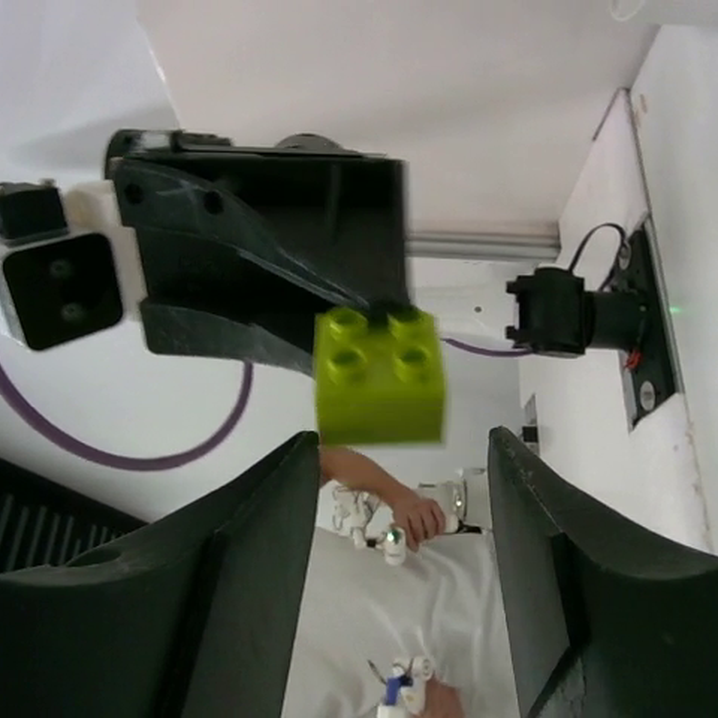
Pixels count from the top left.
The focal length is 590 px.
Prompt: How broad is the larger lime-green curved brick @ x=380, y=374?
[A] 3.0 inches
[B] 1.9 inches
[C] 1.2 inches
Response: C

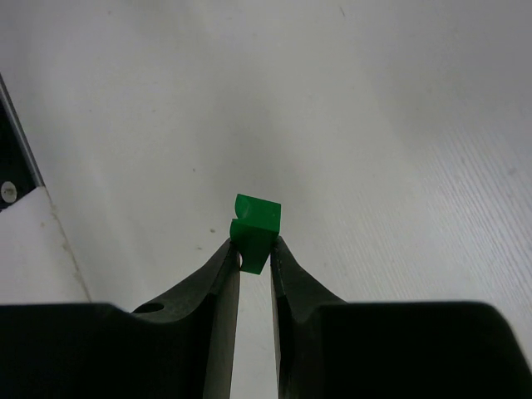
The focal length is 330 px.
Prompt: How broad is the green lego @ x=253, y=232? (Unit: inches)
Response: 0.7 inches

